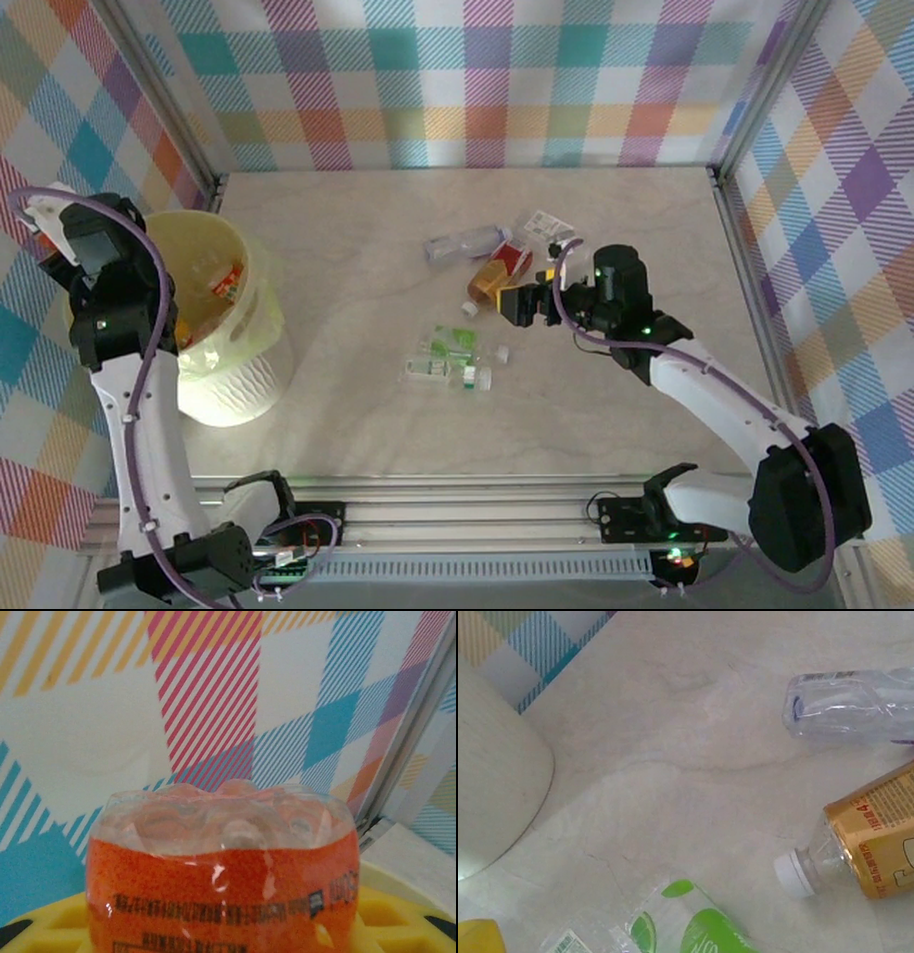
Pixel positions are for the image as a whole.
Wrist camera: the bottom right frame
[request] Give me the depth of the point at (844, 751). Report lengths in m.
[reply] 0.352 m
[request] dist the point at (711, 719) to the point at (717, 888) (m)?
[reply] 0.194 m
[request] how far apart the point at (844, 751) and the point at (828, 837)
Report lengths in m.
[reply] 0.123 m
[request] Distance from the point at (847, 616) to the point at (665, 825) (m)?
[reply] 0.293 m
